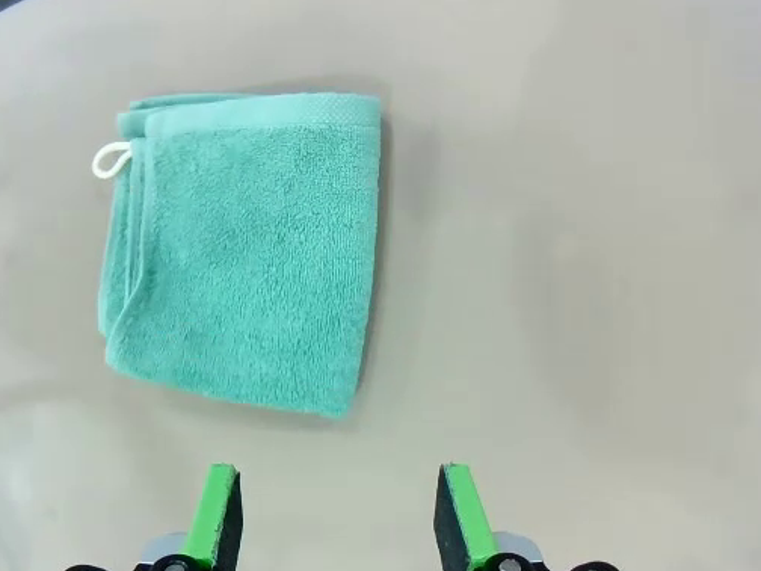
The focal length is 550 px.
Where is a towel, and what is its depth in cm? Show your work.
Position in the image: (249, 271)
Edge pixels: (225, 399), (240, 94)
Apparent size = √((240 - 225)² + (399 - 94)²) = 305 px
Physical size ≈ 18.2 cm
Depth = focal length · physical size / apparent size = 550 · 18.2 / 305 = 32.8 cm
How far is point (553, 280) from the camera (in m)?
0.286
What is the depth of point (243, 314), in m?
0.325
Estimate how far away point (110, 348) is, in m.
0.345
